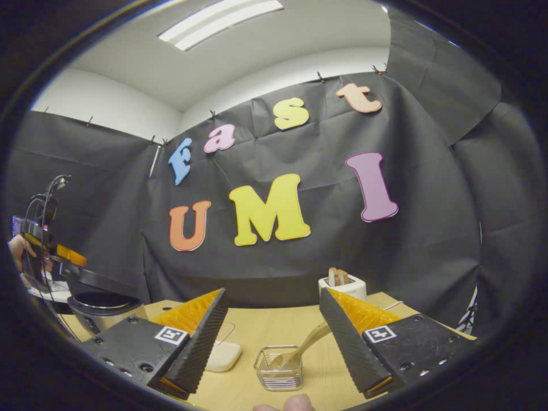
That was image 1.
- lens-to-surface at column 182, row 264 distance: 87.6 cm.
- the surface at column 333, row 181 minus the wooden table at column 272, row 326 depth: 17.8 cm.
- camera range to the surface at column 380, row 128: 70.3 cm.
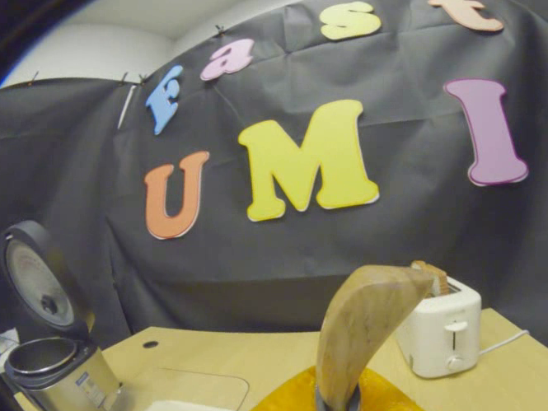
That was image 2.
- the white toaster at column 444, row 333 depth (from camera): 30.0 cm.
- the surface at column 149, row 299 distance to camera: 92.9 cm.
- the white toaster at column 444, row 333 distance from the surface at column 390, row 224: 29.2 cm.
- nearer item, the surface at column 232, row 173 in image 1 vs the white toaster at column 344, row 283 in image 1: The white toaster at column 344, row 283 in image 1.
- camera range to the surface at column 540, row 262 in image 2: 37.9 cm.
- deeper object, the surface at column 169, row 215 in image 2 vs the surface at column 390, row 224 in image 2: The surface at column 169, row 215 in image 2.
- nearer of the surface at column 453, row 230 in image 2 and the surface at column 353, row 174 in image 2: The surface at column 453, row 230 in image 2.
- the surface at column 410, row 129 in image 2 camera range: 53.2 cm.
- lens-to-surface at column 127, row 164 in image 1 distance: 108.3 cm.
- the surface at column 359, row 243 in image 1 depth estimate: 62.7 cm.
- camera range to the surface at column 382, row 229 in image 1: 60.9 cm.
